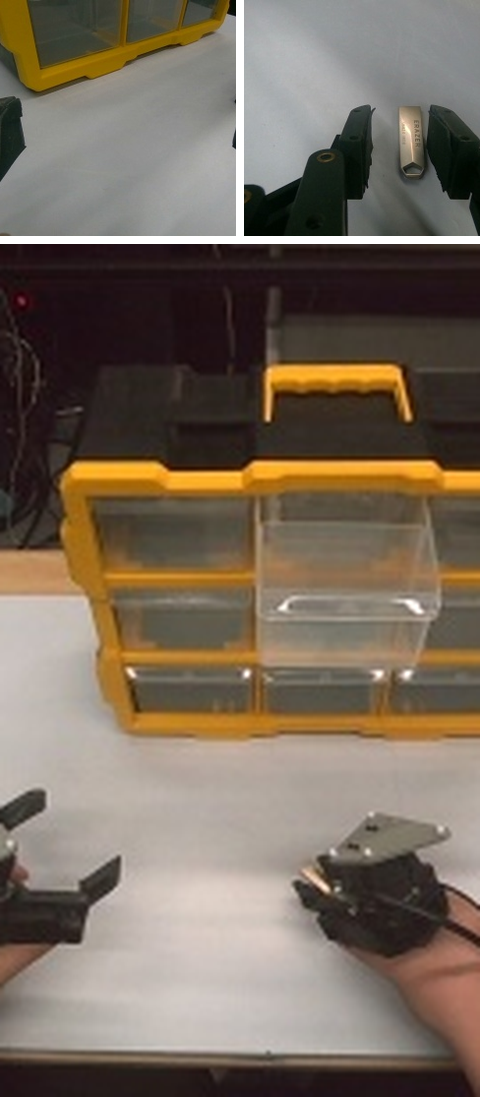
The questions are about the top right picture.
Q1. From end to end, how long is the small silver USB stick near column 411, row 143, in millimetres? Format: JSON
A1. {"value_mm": 34}

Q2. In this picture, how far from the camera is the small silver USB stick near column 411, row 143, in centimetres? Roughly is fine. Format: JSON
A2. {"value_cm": 10}

